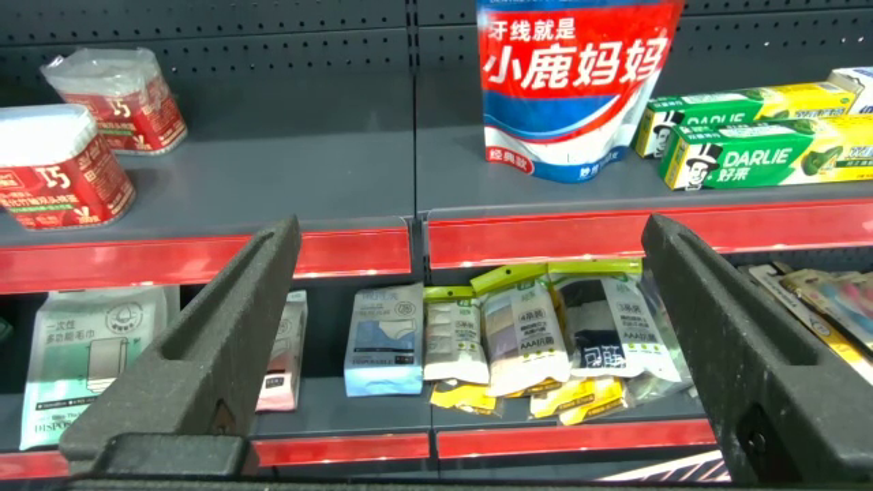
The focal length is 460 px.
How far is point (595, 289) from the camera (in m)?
0.721
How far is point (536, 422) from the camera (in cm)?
66.8
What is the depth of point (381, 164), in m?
0.432
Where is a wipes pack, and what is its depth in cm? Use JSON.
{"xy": [383, 349], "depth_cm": 71.5}
